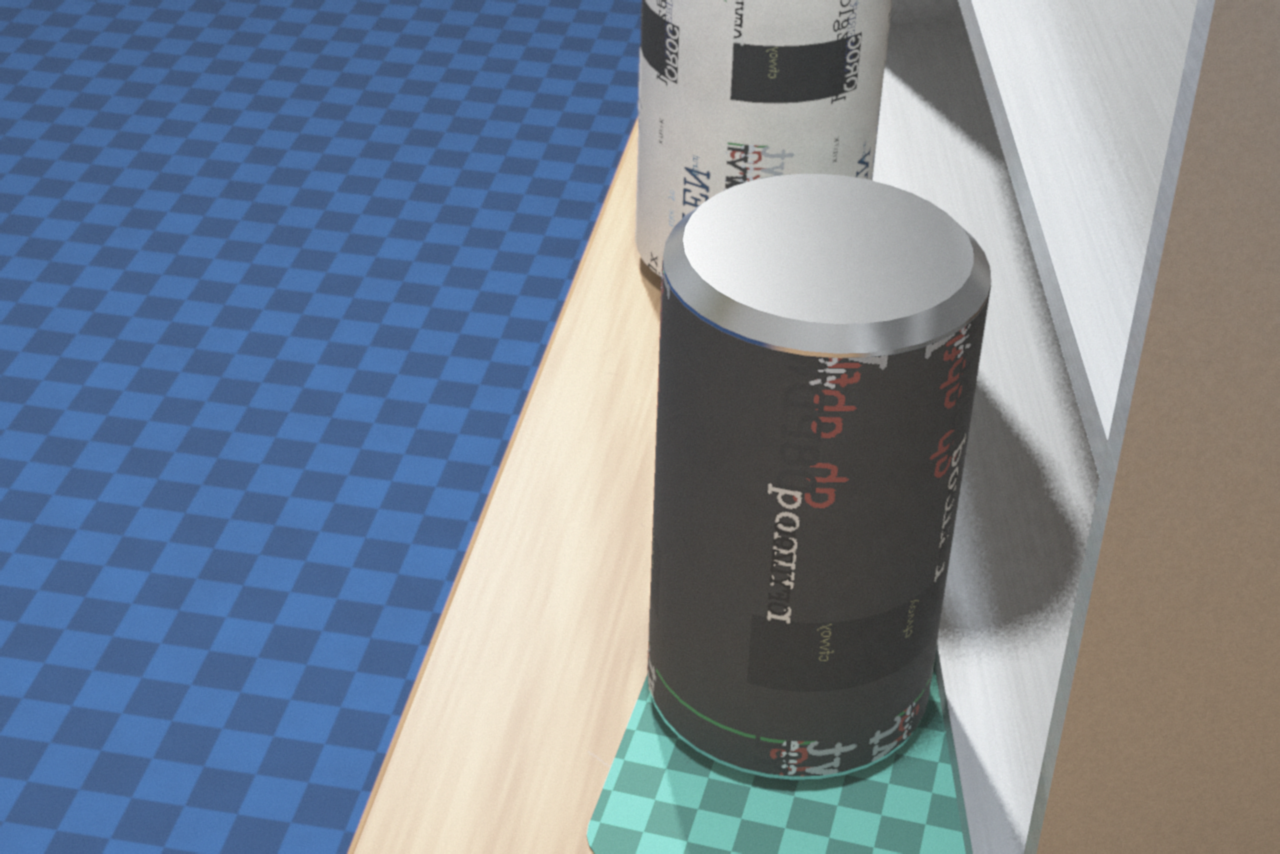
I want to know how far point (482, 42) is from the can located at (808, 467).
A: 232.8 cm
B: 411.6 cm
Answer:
A: 232.8 cm
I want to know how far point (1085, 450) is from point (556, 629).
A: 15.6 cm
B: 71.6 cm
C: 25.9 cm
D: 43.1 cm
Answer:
A: 15.6 cm
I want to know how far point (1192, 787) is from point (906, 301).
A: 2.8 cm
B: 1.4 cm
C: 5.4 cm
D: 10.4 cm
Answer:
D: 10.4 cm
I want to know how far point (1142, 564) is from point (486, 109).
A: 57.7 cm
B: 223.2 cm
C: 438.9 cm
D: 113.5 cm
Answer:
B: 223.2 cm
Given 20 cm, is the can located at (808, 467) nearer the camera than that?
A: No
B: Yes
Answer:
A: No
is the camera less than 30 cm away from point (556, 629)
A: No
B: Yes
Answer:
A: No
